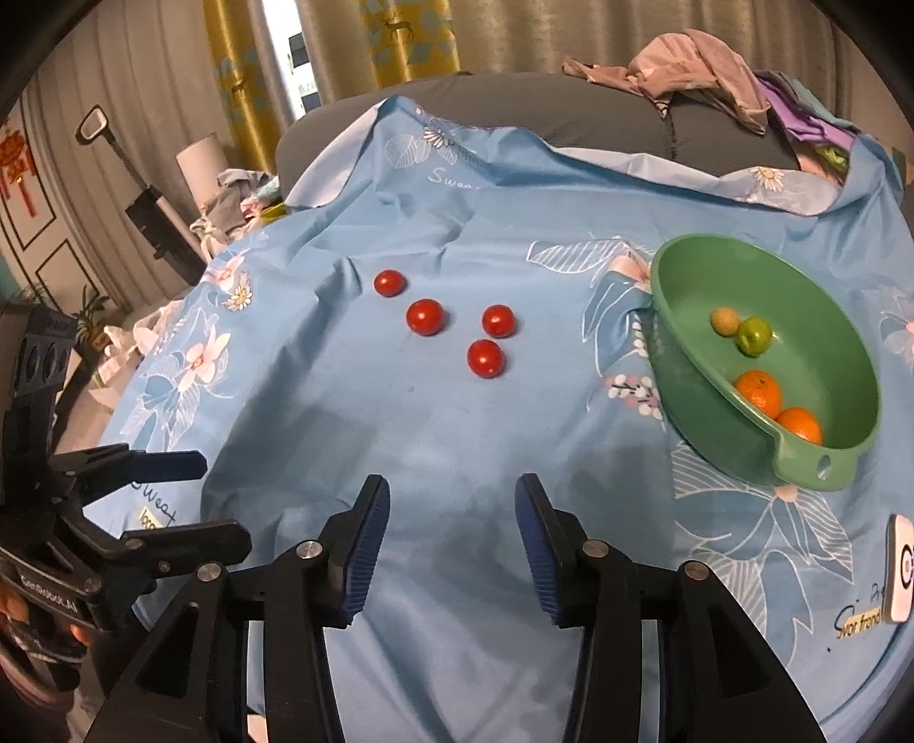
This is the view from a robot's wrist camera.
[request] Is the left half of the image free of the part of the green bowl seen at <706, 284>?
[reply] yes
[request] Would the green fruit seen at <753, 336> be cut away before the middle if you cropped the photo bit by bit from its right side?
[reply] yes
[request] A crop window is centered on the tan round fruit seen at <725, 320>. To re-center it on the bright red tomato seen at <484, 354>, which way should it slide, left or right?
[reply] left
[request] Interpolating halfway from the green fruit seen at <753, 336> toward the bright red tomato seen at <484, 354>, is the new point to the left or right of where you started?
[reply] left
